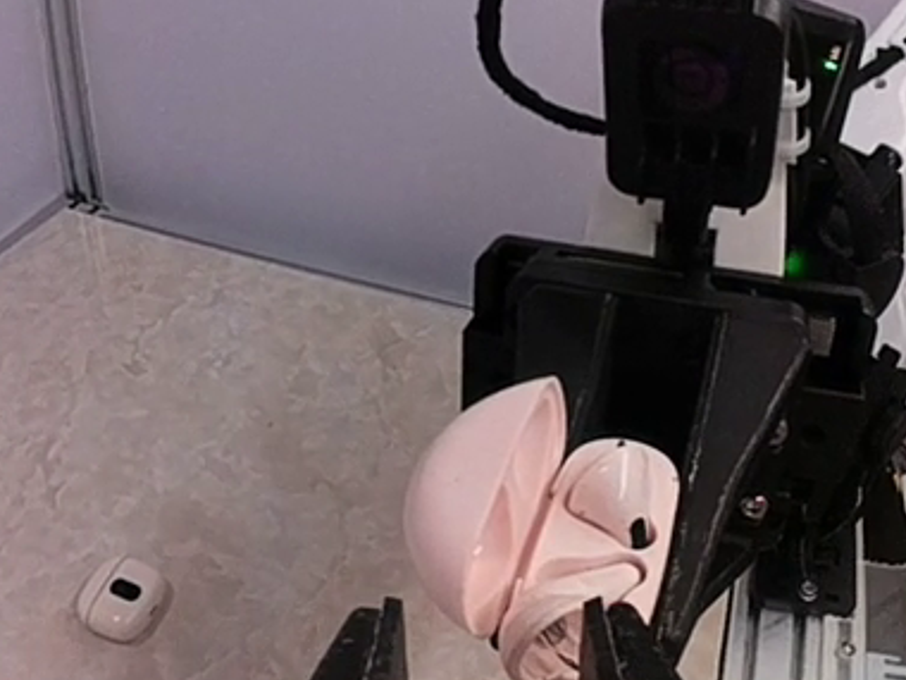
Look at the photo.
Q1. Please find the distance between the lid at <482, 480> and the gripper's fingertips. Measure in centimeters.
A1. 2.5 centimeters

